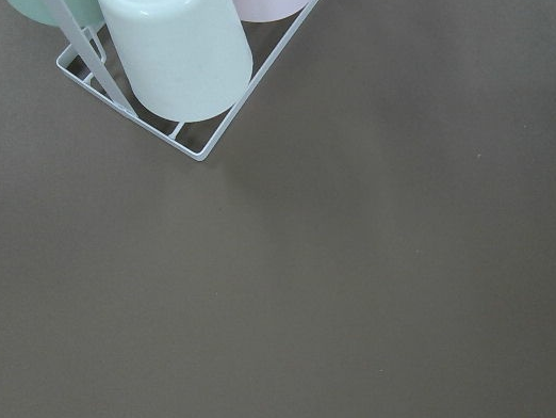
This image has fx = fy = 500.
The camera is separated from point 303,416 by 13 inches.
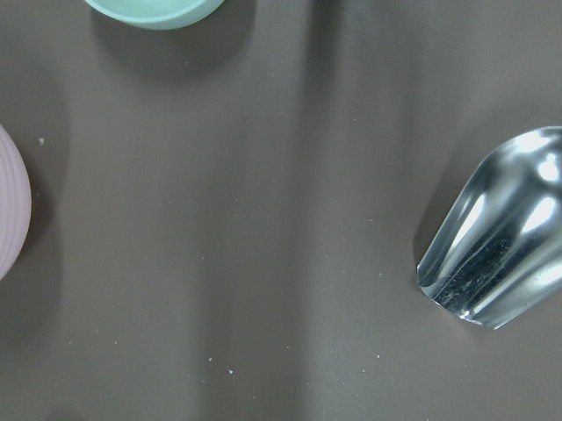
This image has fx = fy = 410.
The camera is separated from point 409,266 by 12 inches.
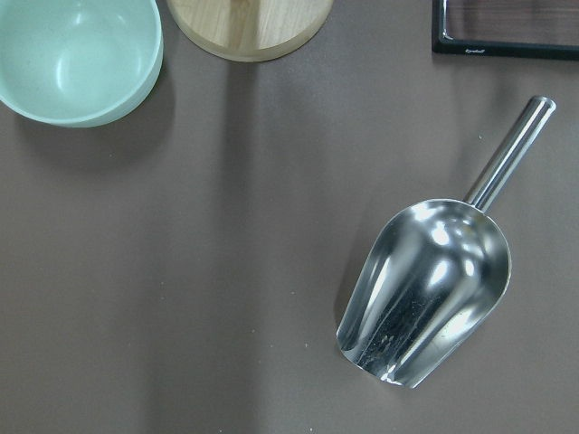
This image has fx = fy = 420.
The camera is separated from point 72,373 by 13 inches.
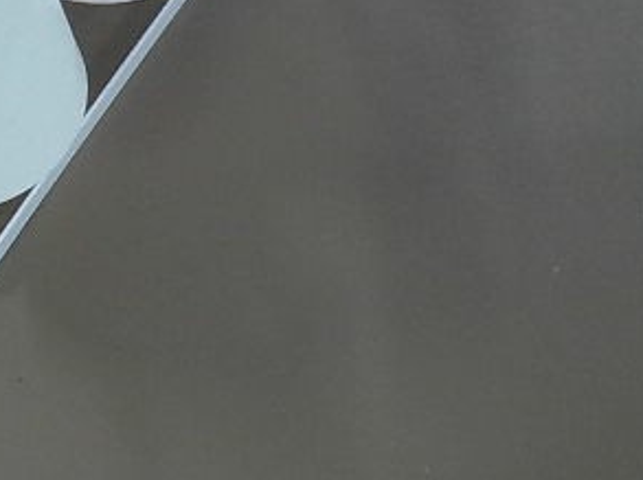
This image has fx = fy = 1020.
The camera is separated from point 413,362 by 15 inches.
